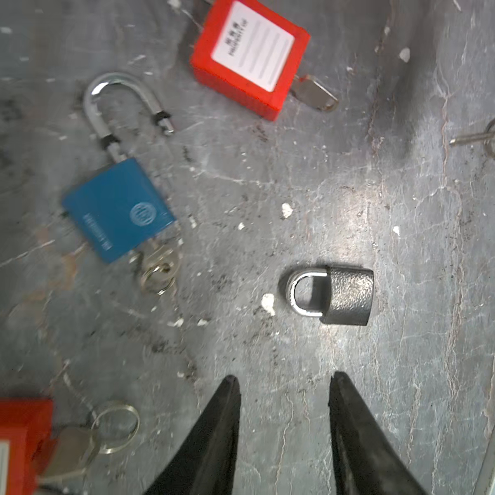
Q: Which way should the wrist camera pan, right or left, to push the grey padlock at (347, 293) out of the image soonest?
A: left
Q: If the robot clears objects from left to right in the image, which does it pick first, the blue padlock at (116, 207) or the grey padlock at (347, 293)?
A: the blue padlock
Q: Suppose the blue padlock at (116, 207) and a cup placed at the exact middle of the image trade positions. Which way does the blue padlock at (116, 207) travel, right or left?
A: right
